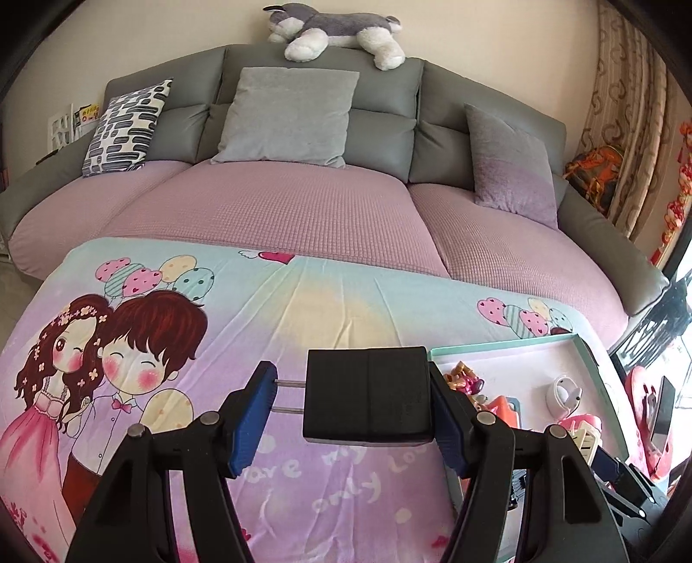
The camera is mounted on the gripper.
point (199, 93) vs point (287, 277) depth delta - 349 millimetres.
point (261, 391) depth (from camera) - 92 millimetres.
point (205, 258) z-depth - 344 millimetres.
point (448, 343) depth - 299 millimetres.
